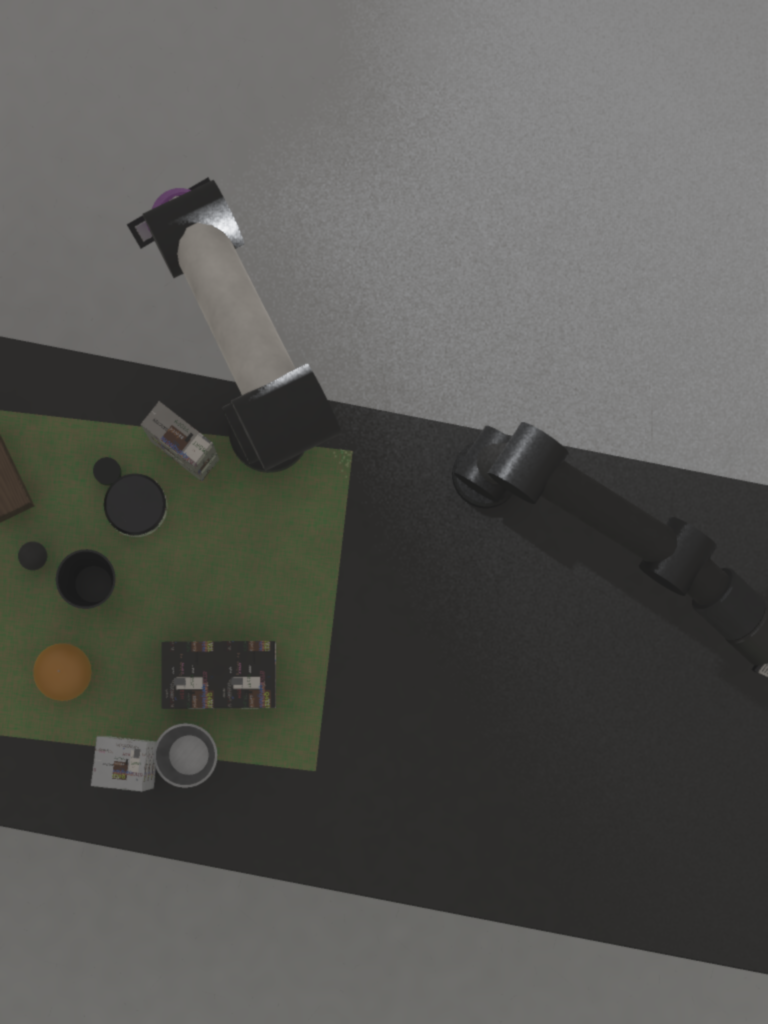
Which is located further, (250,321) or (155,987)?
(155,987)

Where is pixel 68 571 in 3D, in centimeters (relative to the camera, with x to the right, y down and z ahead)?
(-42.5, 8.0, 313.0)

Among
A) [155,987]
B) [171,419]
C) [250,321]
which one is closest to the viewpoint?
[250,321]

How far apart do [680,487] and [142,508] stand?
0.742m

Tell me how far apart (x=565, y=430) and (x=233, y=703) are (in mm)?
1128

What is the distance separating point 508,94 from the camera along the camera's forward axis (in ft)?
13.412

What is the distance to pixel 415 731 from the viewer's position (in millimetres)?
3179

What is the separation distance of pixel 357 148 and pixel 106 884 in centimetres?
134.3

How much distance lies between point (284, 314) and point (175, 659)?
107.7cm

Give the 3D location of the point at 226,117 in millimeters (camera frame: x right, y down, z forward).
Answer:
(-276, -691, 4073)

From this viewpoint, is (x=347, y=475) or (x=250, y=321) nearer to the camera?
(x=250, y=321)

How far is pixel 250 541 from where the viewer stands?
3199 mm

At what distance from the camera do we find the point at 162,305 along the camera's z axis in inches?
158.97

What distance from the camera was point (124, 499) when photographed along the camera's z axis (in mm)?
3166

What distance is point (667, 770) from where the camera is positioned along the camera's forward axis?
3182mm

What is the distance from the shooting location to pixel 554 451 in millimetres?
2865

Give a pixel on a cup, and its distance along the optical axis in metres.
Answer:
(85, 579), 3.185 metres

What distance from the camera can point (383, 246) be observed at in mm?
4057
